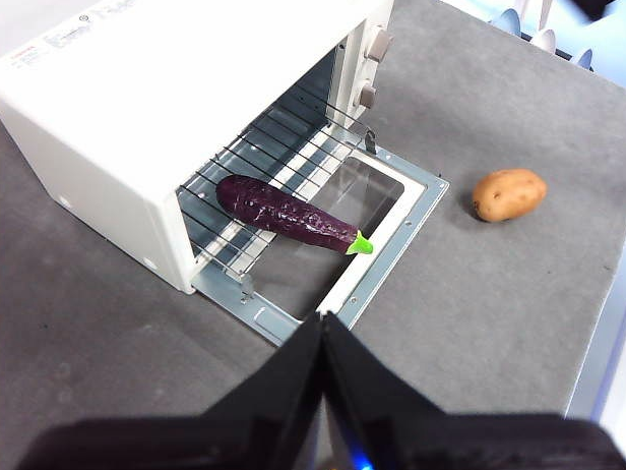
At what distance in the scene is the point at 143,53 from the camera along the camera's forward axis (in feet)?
1.330

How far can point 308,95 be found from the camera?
1.914ft

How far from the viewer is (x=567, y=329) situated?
52.8 cm

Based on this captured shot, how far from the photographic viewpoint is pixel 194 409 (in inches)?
17.86

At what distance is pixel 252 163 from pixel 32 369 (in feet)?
1.039

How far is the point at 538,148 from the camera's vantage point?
26.48 inches

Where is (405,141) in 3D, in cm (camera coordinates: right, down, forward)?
(13.4, -13.4, 66.0)

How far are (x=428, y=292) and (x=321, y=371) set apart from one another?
450mm

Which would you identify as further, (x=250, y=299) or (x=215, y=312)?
(x=215, y=312)

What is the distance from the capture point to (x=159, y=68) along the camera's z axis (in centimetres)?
39.7

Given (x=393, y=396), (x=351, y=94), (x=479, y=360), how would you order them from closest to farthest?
(x=393, y=396) → (x=479, y=360) → (x=351, y=94)

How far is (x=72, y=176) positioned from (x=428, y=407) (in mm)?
416

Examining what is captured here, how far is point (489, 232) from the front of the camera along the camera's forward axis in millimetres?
589

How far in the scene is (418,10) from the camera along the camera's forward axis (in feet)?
2.707

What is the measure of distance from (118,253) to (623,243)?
2.064ft

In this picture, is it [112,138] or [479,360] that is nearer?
[112,138]

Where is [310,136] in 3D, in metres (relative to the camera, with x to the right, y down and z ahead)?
(-0.003, -0.125, 0.587)

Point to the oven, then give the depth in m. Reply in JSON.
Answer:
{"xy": [183, 111], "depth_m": 0.375}
